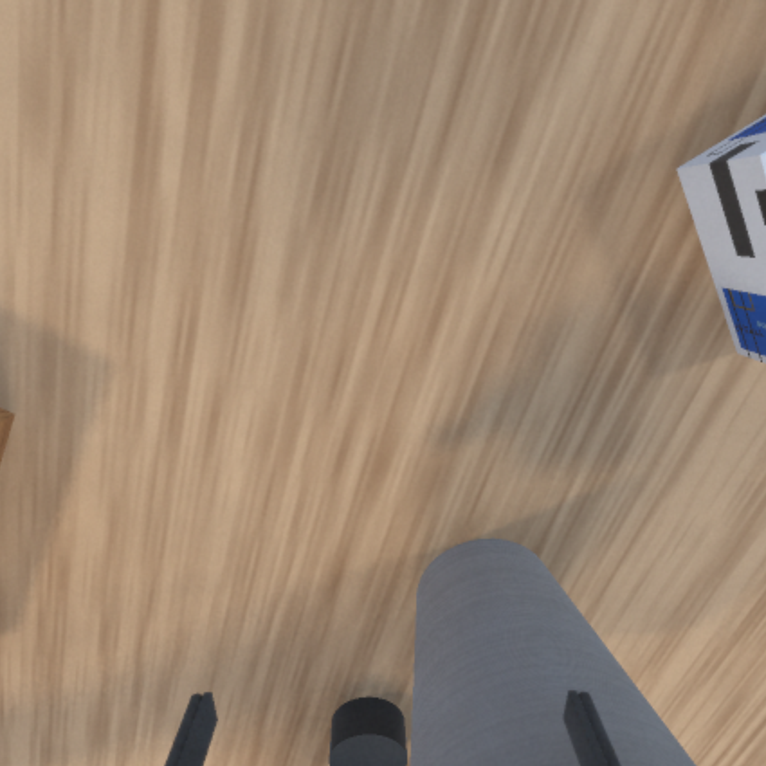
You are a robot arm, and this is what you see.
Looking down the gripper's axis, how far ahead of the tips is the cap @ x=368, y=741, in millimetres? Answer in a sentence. The remaining forward travel before the fingers are even with the cap @ x=368, y=741 is 79 millimetres.
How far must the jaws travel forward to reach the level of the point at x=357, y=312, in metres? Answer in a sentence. Counting only the direction the gripper points, the point at x=357, y=312 is ahead of the jaw tips by 0.103 metres.
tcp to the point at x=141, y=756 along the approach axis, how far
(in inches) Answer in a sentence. In the gripper's forward direction, the gap from the tips to the point at x=141, y=756 measures 3.8 inches.
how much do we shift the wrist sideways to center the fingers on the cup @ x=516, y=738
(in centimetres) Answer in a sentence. Compared with the fingertips, the cup @ x=516, y=738 sits off to the side by 3.3 centimetres right.
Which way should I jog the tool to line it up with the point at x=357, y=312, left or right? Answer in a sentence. To center on the point at x=357, y=312, the arm must translate left.
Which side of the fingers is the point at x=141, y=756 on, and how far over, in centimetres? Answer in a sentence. The lateral offset of the point at x=141, y=756 from the gripper fingertips is 13.3 centimetres left.
